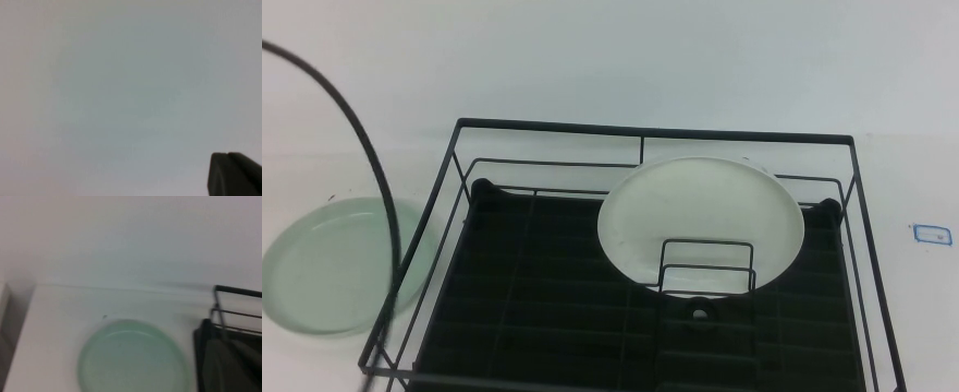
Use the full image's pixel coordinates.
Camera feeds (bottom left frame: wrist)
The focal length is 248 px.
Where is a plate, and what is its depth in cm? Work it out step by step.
Pixel: (131, 359)
Opposite edges: (79, 356), (183, 356)
Apparent size = 183 - 79 = 104 px
Actual size ≈ 19.2 cm
Distance from the camera = focal length × actual size / apparent size = 248 × 19.2 / 104 = 45.8 cm
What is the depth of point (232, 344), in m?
0.10
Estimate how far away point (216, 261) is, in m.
0.52
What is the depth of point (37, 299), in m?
0.53
